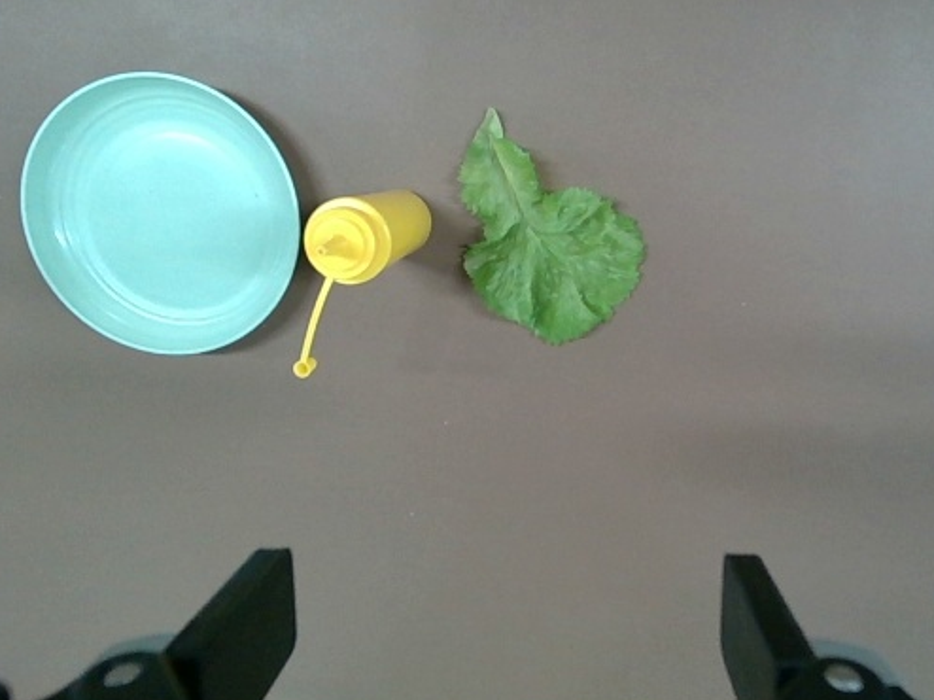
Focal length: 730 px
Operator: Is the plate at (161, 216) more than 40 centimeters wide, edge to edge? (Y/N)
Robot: N.
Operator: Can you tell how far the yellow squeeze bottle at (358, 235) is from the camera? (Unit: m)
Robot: 0.388
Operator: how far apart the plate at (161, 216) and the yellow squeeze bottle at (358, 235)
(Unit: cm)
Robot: 23.6
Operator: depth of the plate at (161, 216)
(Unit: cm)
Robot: 53.2
